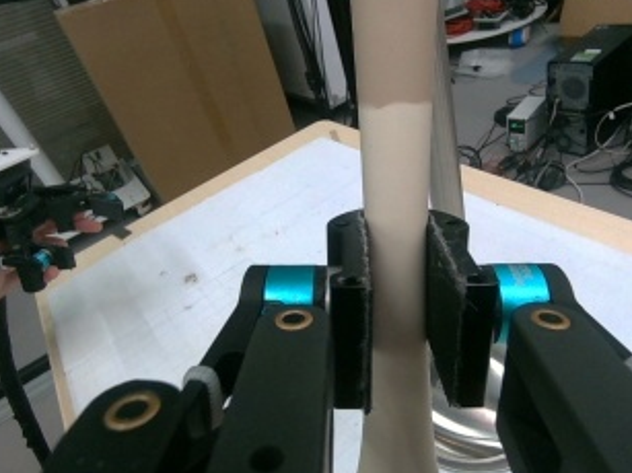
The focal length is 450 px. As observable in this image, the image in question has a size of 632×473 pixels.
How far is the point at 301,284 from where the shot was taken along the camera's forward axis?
0.082 metres

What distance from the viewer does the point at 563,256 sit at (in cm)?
44.3

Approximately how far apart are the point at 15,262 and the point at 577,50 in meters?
1.757

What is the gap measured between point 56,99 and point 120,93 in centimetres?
74.0

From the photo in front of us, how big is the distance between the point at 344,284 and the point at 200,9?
2043 mm

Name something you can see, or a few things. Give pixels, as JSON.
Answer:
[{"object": "pale shaft", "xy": [392, 192]}]

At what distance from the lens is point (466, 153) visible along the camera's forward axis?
186.6cm

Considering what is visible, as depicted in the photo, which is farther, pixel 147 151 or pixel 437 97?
pixel 147 151

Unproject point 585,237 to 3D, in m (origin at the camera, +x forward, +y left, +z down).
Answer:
(0.458, -0.289, 0.001)

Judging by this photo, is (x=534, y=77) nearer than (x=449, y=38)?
Yes

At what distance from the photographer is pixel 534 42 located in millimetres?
2619

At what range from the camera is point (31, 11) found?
86.11 inches

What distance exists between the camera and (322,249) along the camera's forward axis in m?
0.564

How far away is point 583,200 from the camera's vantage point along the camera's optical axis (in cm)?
143.0

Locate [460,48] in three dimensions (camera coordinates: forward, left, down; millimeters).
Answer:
(2792, -927, -1211)

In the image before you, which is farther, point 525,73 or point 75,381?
point 525,73

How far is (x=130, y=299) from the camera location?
59.8cm

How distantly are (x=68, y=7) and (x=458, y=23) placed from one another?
2.085 m
